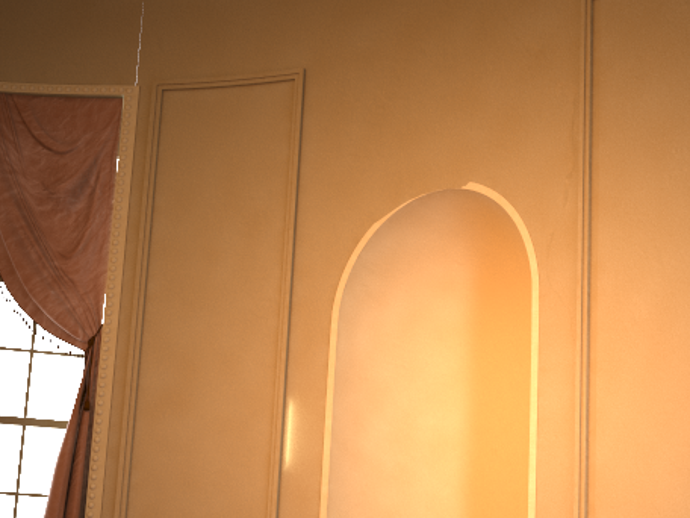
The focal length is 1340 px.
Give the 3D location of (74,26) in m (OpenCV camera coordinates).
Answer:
(-1.17, -1.00, 6.32)

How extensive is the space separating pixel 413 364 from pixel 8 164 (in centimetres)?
198

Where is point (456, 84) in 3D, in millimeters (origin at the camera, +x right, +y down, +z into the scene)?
(451, -696, 5500)

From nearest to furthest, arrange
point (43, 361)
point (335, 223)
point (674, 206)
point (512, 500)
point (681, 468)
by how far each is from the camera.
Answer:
point (681, 468), point (674, 206), point (512, 500), point (335, 223), point (43, 361)

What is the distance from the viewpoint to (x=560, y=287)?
15.9ft

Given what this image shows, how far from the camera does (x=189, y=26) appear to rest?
6.21 meters

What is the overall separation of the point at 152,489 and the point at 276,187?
1.36 meters

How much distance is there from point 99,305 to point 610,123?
2.33 m

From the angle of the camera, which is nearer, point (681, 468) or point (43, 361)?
point (681, 468)

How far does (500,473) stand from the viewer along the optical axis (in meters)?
5.34

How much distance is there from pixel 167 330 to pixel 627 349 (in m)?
2.09

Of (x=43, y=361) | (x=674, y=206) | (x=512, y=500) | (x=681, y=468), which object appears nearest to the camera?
(x=681, y=468)

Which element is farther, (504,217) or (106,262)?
(106,262)

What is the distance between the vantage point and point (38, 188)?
6087 mm

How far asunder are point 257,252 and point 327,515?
1.18 m

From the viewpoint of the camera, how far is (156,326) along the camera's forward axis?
5769 millimetres

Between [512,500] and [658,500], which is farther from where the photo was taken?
[512,500]

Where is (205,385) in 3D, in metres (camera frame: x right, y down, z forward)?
(-0.57, 0.52, 5.62)

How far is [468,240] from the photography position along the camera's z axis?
5.57 m

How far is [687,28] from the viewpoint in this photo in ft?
15.4

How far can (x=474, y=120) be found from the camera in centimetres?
538

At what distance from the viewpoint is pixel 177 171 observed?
5.99 meters

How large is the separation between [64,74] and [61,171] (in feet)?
1.55
